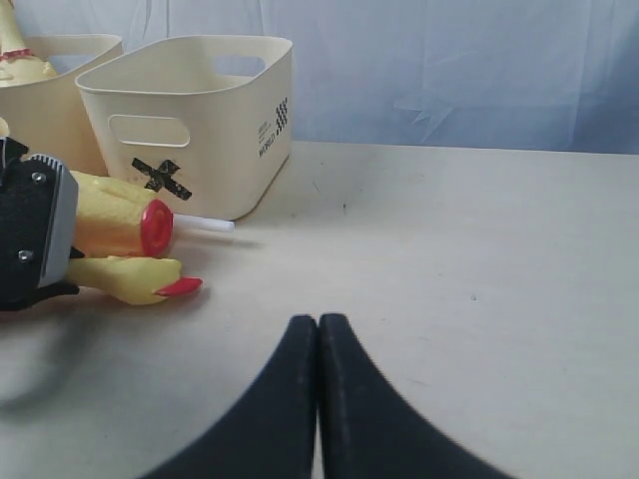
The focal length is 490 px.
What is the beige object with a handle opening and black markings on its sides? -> It is an open-topped bin.
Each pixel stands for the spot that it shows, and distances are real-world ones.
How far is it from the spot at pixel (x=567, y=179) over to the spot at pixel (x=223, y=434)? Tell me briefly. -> I get 59.6 cm.
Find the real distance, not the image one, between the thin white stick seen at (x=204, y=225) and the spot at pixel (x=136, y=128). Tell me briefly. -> 11.3 cm or so.
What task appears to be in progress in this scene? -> The scene suggests a robotic manipulation task involving the objects on the table, possibly sorting them into containers.
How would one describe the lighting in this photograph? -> The lighting is soft and diffuse, with a faint shadow on the surface at the lower left.
